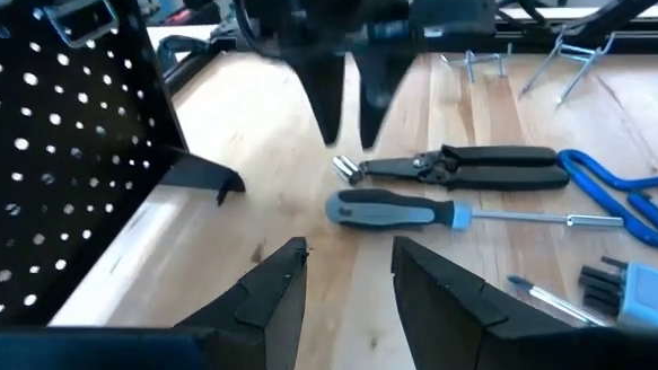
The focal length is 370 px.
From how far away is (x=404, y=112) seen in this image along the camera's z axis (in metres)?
0.392

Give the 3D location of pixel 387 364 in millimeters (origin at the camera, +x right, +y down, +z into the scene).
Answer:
(32, 99, 199)

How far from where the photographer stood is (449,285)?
0.241 ft

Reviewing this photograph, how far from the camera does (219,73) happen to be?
0.507 metres

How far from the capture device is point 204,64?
20.80 inches

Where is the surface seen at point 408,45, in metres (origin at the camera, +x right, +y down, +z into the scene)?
(0.046, -0.082, 0.217)

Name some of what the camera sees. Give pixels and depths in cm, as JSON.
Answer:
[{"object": "pliers", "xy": [488, 164], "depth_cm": 30.8}]

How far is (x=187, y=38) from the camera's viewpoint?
0.521 metres

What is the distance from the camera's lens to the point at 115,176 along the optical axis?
263 millimetres

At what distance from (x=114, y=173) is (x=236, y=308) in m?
0.245

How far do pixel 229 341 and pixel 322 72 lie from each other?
0.248m

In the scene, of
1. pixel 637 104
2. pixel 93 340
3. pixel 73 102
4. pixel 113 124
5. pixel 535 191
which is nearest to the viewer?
pixel 93 340

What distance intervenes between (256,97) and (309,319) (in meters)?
0.301

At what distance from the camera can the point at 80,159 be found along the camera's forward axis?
23.2 centimetres

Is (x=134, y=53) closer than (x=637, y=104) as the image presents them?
Yes

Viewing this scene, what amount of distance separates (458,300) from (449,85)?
0.403 metres

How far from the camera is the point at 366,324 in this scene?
0.217 meters

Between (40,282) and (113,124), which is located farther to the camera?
(113,124)
